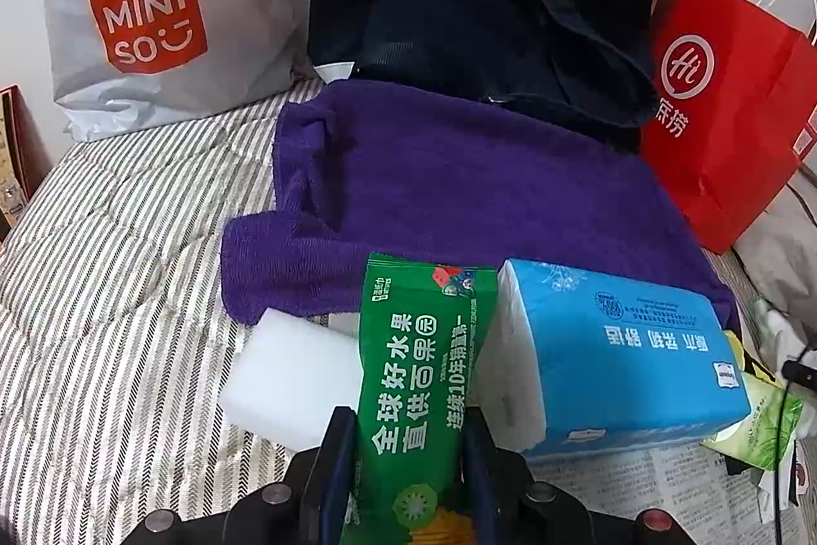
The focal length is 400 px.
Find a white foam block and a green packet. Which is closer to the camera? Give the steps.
White foam block: pixel (296, 369), depth ≈ 15.3 cm
Green packet: pixel (425, 316), depth ≈ 11.2 cm
Compare the depths: 11.2 < 15.3
Closer to the camera: green packet
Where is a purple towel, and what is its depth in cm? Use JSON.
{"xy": [414, 174], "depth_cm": 28.4}
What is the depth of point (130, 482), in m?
0.136
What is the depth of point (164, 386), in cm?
16.7
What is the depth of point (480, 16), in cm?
31.6
